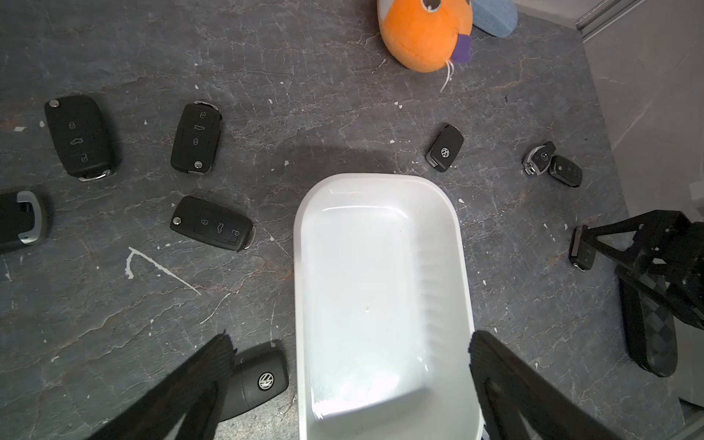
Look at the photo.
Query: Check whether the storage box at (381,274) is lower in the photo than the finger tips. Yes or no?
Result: No.
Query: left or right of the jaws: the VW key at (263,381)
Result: Left.
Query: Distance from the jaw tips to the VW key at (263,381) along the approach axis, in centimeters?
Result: Around 6.5cm.
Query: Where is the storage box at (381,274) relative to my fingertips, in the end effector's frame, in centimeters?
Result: 3.4cm to the right; 9.5cm down; 15.3cm forward.
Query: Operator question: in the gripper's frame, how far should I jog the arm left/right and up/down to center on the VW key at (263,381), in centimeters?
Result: 7.6cm to the left; 13.0cm down.
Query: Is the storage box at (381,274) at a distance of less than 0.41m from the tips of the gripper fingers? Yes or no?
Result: Yes.
